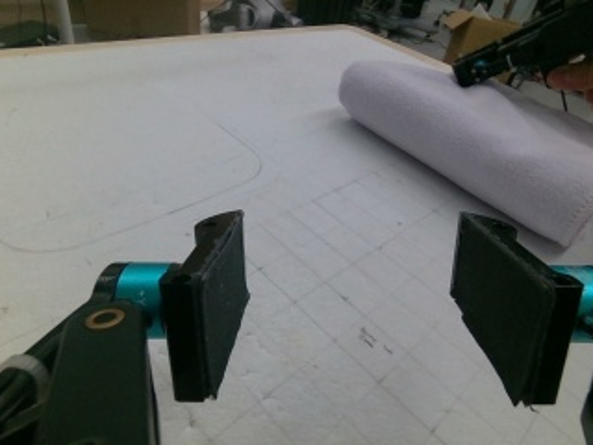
Which object has the greater depth, the spot at pixel (390,249) or the spot at pixel (310,349)?
=> the spot at pixel (390,249)
camera to the spot at pixel (95,193) distance pls
Report lengths in millimeters.
=> around 208 millimetres
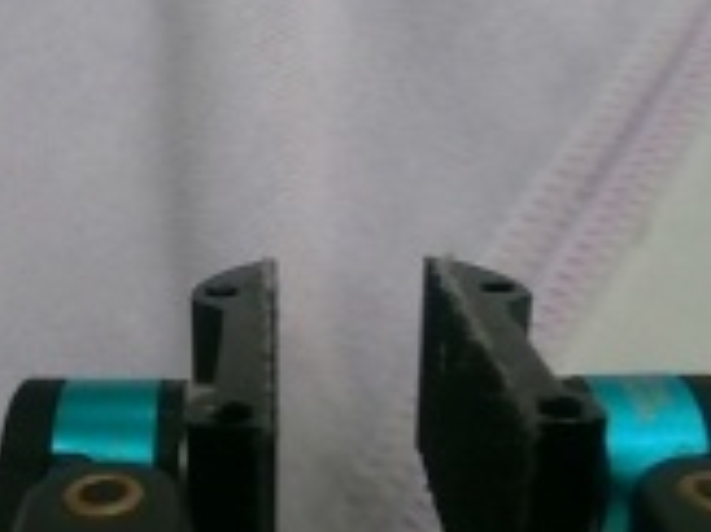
Which object has the greater depth, the spot at pixel (124,433) or the spot at pixel (194,250)?
=> the spot at pixel (194,250)
camera to the spot at pixel (569,381) distance pls
Report lengths in millimeters.
=> around 83 millimetres
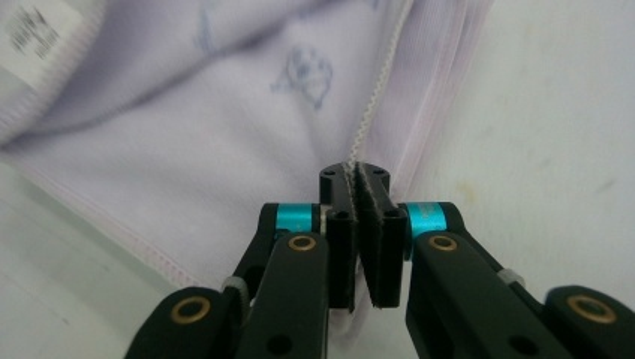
Which object has the greater depth, the spot at pixel (158,142) or the spot at pixel (544,240)?
=> the spot at pixel (158,142)
camera to the spot at pixel (316,130) distance pls
Report lengths in millimeters.
=> around 148 millimetres
